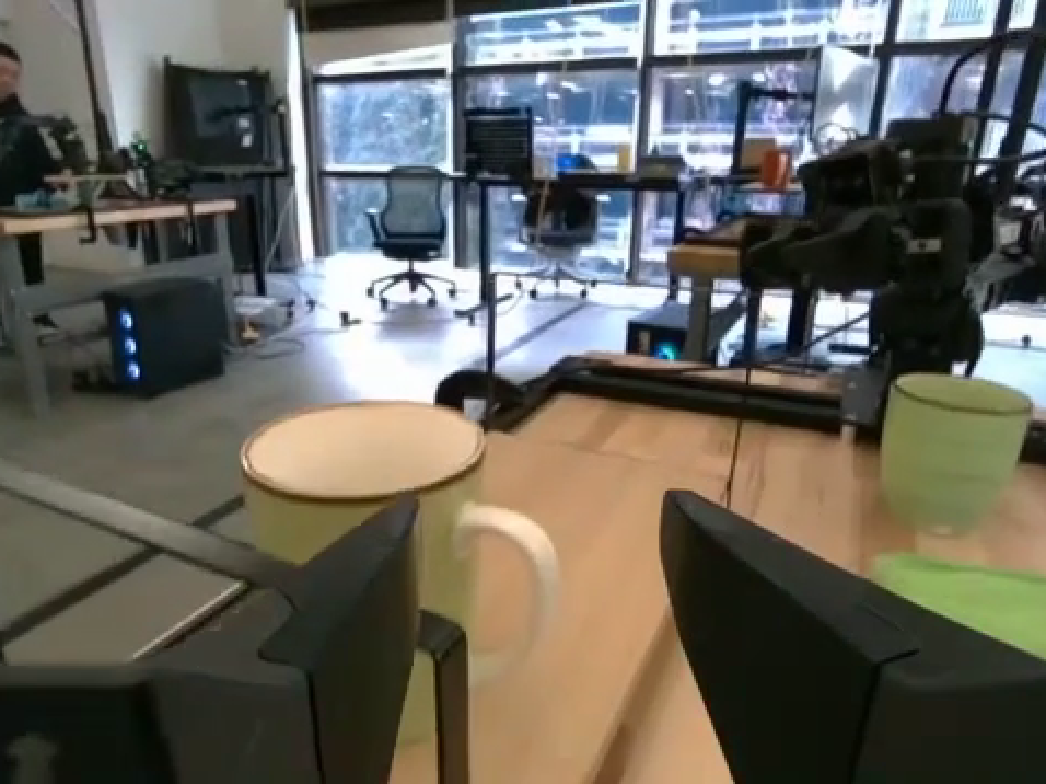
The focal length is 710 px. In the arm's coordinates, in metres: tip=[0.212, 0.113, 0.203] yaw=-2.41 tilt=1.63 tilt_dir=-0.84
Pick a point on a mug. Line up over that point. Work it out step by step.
Mug: pixel (338, 458)
Spot straight below the gripper: below the picture
Error right in the picture ≈ -0.063 m
Error up in the picture ≈ 0.162 m
Picture right, in the arm's axes = (cos(yaw), sin(yaw)) = (cos(-2.41), sin(-2.41)) = (-0.744, -0.668)
Picture up, in the arm's axes = (-sin(yaw), cos(yaw)) = (0.668, -0.744)
Move = error right · picture right + error up · picture up = -0.063 · (-0.744, -0.668) + 0.162 · (0.668, -0.744) = (0.155, -0.078) m
New position = tip + move = (0.212, 0.113) + (0.155, -0.078) = (0.367, 0.035) m
Length of the move = √(0.155² + (-0.078)²) = 0.174 m
Lined up already (within 0.02 m)? 0.174 ≥ 0.02, so no
